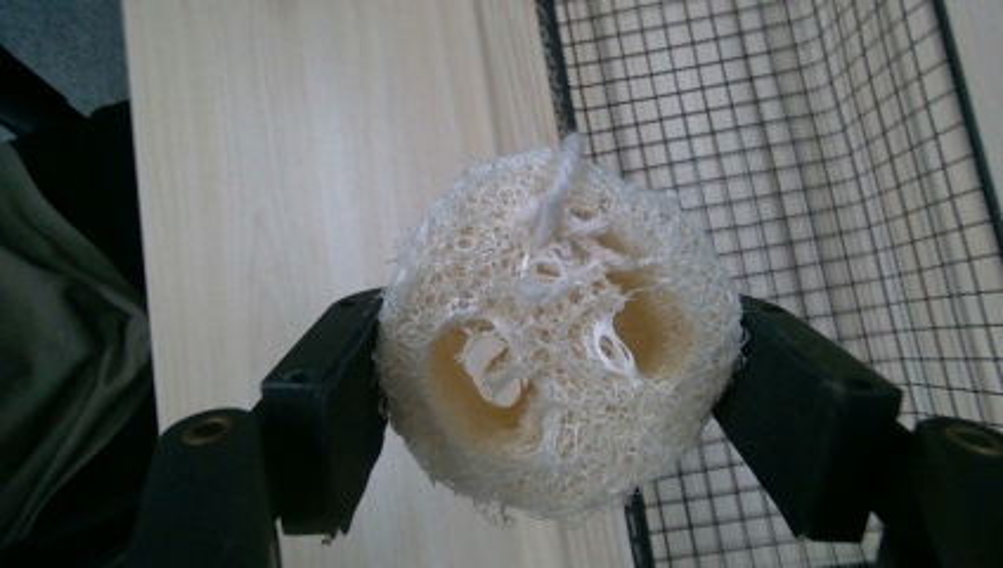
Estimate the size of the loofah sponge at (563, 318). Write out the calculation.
Physical size ~ 5.3 cm
Edge pixels: (459, 491), (642, 190)
Size in pixels = sqrt((642 - 459)**2 + (491 - 190)**2) = 352 px
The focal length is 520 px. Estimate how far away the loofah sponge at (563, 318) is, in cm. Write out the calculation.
Distance from the camera = focal length * physical size / size in pixels = 520 * 5.3 / 352 = 7.8 cm
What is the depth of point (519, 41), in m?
0.288
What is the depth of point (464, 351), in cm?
7.5
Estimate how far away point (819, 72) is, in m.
0.271
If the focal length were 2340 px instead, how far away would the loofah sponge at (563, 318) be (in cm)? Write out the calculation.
Distance from the camera = focal length * physical size / size in pixels = 2340 * 5.3 / 352 = 35.2 cm
